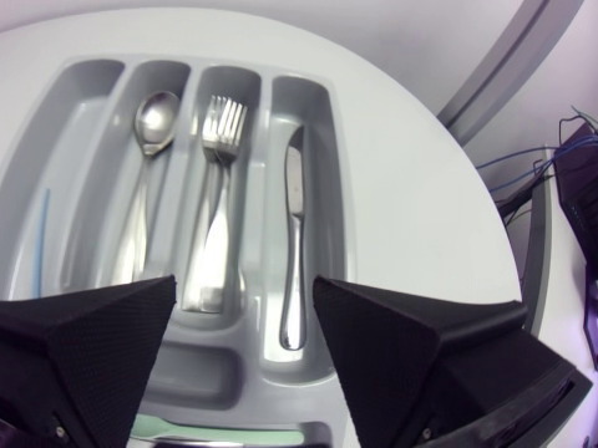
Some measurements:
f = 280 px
range the spot at pixel [56, 197] to the knife near [294, 237] (inches): 8.6
range the thin blue stick near [39, 259] to the fork near [222, 125] (inches): 8.1
range the spoon near [153, 125] to the drawer organizer near [9, 187] (inches): 5.7
range the spot at pixel [257, 347] to the spot at pixel [472, 235] (inches): 12.0
range the spot at pixel [18, 217] to the spot at pixel [211, 391] (inches): 8.3
range the spot at pixel [391, 47] to the spot at pixel [209, 16] (inches): 14.9
sensor-to-spoon near [153, 125] distance (inches): 8.7
camera-to-fork near [222, 125] distance (inches): 9.6
